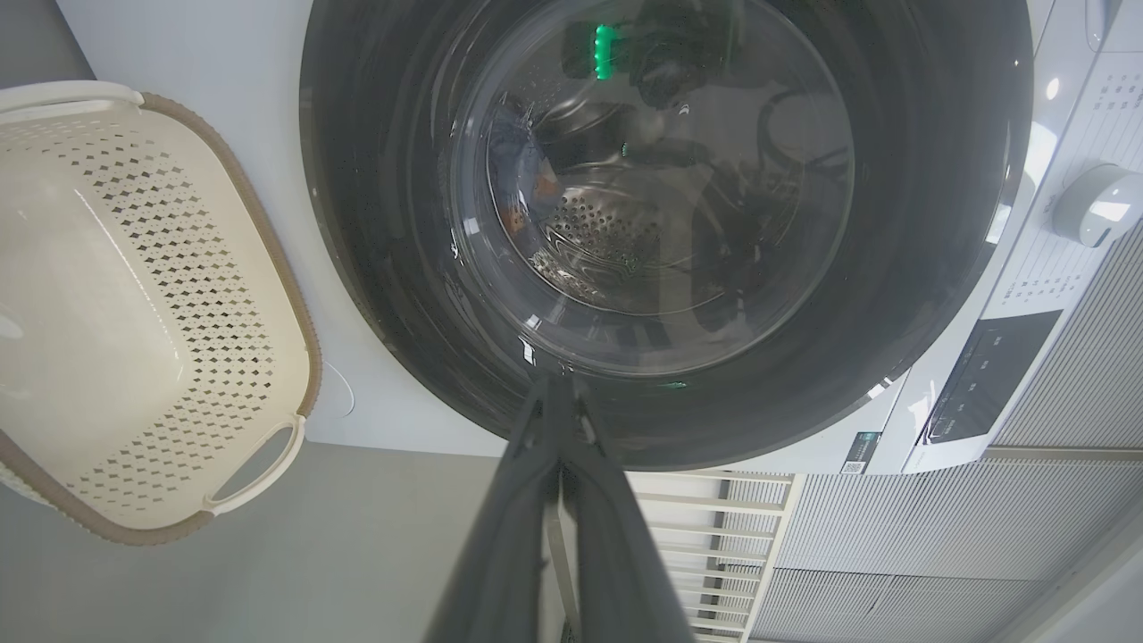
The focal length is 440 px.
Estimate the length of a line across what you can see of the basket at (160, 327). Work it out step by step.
True size ≈ 31.6 cm
Endpoints: (160, 97), (160, 542)
Size in the image = 542 - 97 = 445 px
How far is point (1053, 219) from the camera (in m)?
0.289
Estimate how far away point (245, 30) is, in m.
0.305
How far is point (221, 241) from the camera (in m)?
0.373
